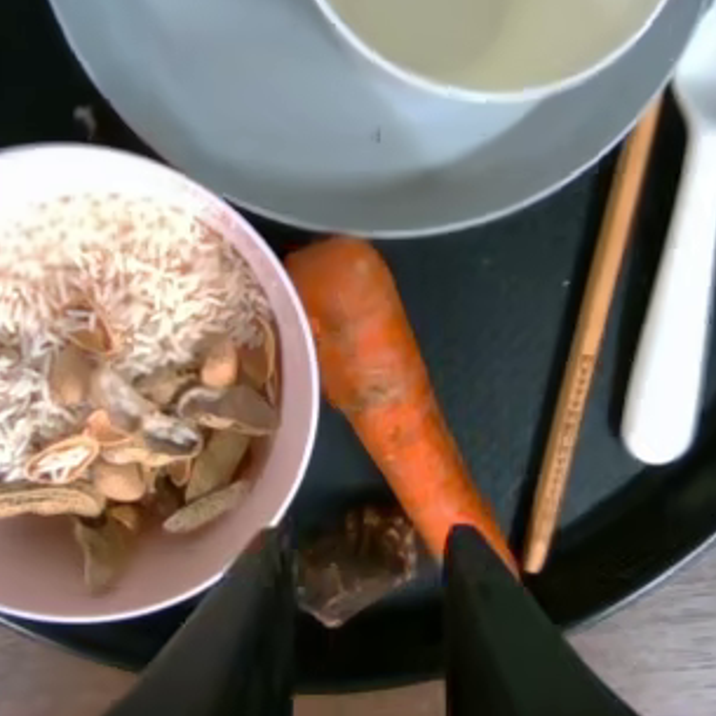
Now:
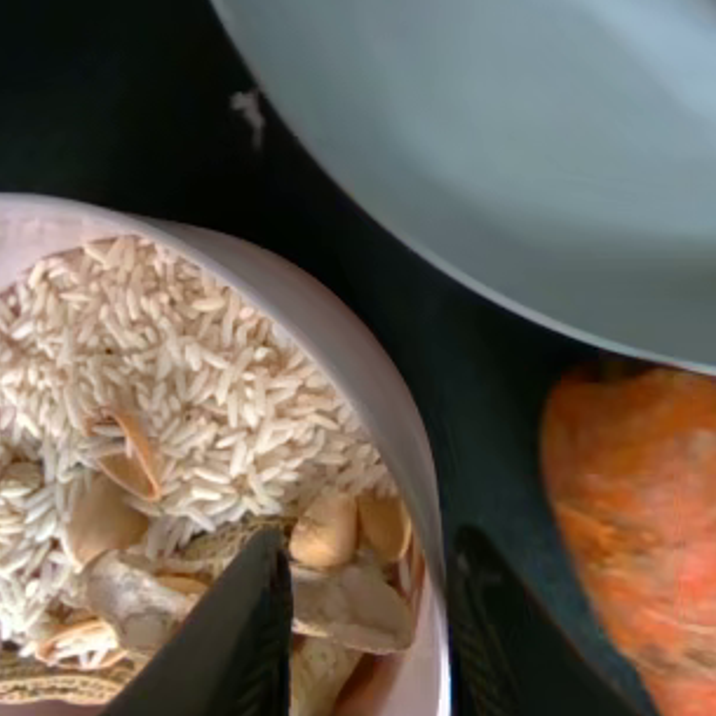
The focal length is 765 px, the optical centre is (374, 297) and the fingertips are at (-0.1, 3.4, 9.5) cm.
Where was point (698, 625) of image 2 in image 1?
[372, 369]
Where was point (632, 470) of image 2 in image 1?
[324, 283]
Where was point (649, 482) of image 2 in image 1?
[334, 288]
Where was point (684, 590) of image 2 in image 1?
[360, 347]
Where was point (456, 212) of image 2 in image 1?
[225, 167]
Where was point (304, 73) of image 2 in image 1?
[133, 94]
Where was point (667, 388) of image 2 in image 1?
[341, 243]
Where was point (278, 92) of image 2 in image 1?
[118, 105]
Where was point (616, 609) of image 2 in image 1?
[331, 372]
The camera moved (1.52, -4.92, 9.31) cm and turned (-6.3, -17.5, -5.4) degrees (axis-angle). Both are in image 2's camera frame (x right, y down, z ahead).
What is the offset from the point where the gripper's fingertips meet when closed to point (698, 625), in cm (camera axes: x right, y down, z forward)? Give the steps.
In image 1: (372, 369)
Lens distortion: small
Without the rotation = (372, 369) rotated by (6.3, 17.5, 5.4) degrees = (609, 296)
Shift in y = 296 - 625 = -329 px
Pixels from centre = 296 - 297 = -1 px
Depth = (focal length * move down - pixels from centre * move ahead) / shift = (765 * (-4.92) - (-1) * 9.31) / (-329) = (-3763.8 - (-9.31)) / (-329) = -3754.49 / (-329) = 11.4 cm
Right of the camera = (x - centre x) * depth / focal length = (698 - 374) * 11.4 / 765 = 4.8 cm
Down from the camera = (y - centre y) * depth / focal length = (625 - 297) * 11.4 / 765 = 4.9 cm
From the fingertips = (right, down, depth) - fingertips = (4.8, 4.9, 11.4) - (-0.1, 3.4, 9.5) = (4.9, 1.5, 1.9) cm
Between the fingers? no
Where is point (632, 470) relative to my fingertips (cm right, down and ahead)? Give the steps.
In image 1: (324, 283)
Lens distortion: small
Without the rotation = (324, 283) rotated by (6.3, 17.5, 5.4) degrees = (568, 203)
Shift in y = 203 - 470 = -267 px
Pixels from centre = 203 - 297 = -94 px
Depth = (focal length * move down - pixels from centre * move ahead) / shift = (765 * (-4.92) - (-94) * 9.31) / (-267) = (-3763.8 - (-875.14)) / (-267) = -2888.66 / (-267) = 10.8 cm
Right of the camera = (x - centre x) * depth / focal length = (632 - 374) * 10.8 / 765 = 3.6 cm
Down from the camera = (y - centre y) * depth / focal length = (470 - 297) * 10.8 / 765 = 2.4 cm
From the fingertips = (right, down, depth) - fingertips = (3.6, 2.4, 10.8) - (-0.1, 3.4, 9.5) = (3.7, -1.0, 1.3) cm
Between the fingers? no
